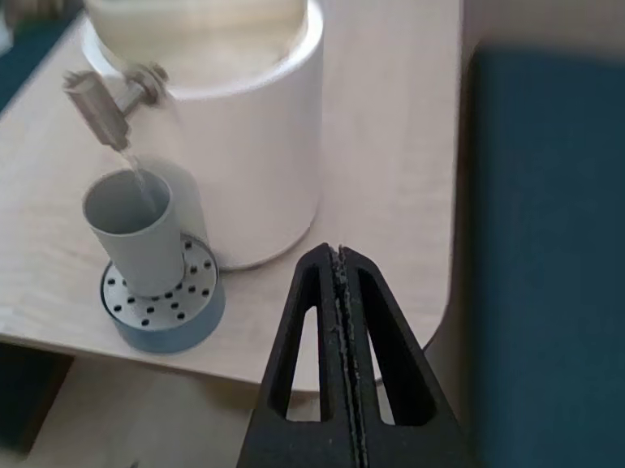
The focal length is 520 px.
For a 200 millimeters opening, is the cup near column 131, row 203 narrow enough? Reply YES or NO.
YES
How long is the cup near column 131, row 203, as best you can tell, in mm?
119 millimeters
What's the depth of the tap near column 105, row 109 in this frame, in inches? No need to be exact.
15 inches
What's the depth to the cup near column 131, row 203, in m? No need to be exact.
0.48 meters
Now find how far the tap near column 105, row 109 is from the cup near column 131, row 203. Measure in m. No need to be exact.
0.11 meters
